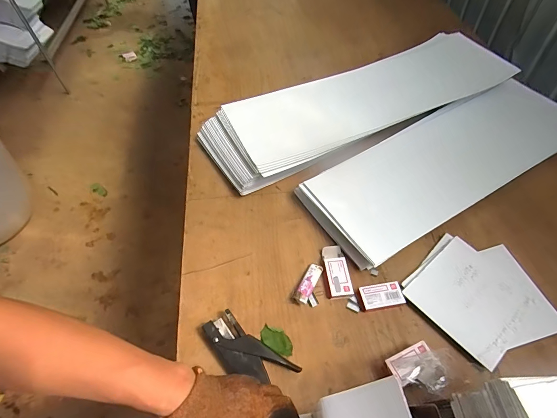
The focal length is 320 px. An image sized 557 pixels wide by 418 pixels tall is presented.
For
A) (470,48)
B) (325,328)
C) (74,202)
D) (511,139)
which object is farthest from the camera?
(74,202)

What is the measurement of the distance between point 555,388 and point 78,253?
6.017 feet

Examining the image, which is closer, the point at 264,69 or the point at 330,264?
the point at 330,264

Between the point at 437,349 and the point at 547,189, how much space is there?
44.9cm

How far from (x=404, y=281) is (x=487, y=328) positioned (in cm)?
13.5

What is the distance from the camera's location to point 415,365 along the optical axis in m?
0.441

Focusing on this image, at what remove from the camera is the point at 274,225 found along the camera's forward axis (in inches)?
24.55

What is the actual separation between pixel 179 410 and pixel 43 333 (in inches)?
5.88

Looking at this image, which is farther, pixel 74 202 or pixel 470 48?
pixel 74 202

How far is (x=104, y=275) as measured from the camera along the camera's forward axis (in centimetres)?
154.0

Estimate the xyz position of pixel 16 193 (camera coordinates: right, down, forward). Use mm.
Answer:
(-1267, -77, 1553)

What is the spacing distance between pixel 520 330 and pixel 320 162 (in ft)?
1.498

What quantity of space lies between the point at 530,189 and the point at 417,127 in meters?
0.261

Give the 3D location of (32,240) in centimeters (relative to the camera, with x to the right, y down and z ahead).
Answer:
(-130.8, 16.8, 170.6)

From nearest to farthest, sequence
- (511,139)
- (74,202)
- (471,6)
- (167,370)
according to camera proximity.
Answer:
(167,370), (511,139), (471,6), (74,202)

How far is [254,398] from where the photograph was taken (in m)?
0.363

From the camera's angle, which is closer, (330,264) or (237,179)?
(330,264)

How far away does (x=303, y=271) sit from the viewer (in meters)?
0.564

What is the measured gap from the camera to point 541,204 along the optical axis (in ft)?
2.140

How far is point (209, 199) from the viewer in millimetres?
667

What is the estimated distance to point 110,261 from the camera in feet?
5.178

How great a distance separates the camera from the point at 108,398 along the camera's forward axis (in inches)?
12.35

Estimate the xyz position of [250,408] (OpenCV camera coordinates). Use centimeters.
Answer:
(-3.1, 21.7, 34.9)
